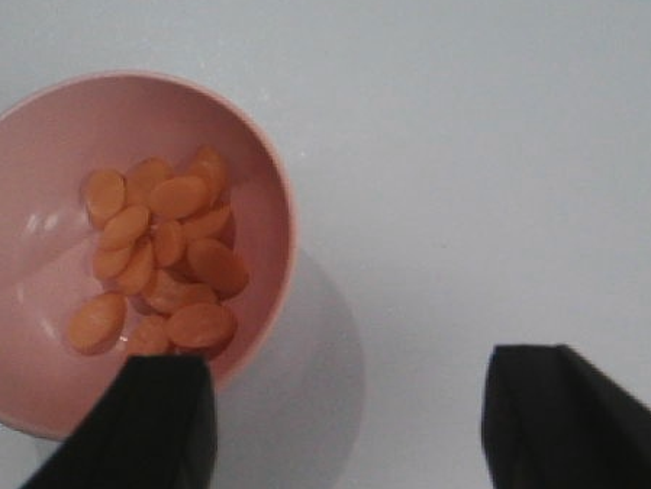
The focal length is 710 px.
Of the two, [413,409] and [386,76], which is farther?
[386,76]

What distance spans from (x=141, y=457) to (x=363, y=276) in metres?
0.222

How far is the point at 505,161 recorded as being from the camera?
321mm

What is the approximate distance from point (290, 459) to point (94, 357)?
0.286 ft

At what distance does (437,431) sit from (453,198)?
0.100 m

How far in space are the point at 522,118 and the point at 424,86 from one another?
48 millimetres

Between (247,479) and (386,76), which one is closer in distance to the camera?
(247,479)

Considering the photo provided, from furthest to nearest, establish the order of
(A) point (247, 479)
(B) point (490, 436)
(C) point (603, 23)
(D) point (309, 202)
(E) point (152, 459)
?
1. (C) point (603, 23)
2. (D) point (309, 202)
3. (A) point (247, 479)
4. (B) point (490, 436)
5. (E) point (152, 459)

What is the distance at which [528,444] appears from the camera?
9.4cm

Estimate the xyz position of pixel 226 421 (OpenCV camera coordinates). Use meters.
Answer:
(-0.039, 0.070, 0.290)

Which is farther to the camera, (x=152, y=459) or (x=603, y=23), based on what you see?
(x=603, y=23)

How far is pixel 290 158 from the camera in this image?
1.068ft

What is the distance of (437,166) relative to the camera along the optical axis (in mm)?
322

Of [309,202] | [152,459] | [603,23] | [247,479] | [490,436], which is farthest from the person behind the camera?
[603,23]

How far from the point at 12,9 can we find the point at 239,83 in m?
0.126

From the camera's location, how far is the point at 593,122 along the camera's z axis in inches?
12.83

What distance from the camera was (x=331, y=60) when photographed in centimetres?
34.2

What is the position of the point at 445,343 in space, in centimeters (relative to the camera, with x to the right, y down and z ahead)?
(5.0, 4.0, 29.6)

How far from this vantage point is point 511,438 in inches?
3.98

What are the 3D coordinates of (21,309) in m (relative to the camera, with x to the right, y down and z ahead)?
(-0.121, 0.026, 0.288)

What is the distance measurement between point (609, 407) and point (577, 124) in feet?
0.853

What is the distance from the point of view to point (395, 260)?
30.8cm

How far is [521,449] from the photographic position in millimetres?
97
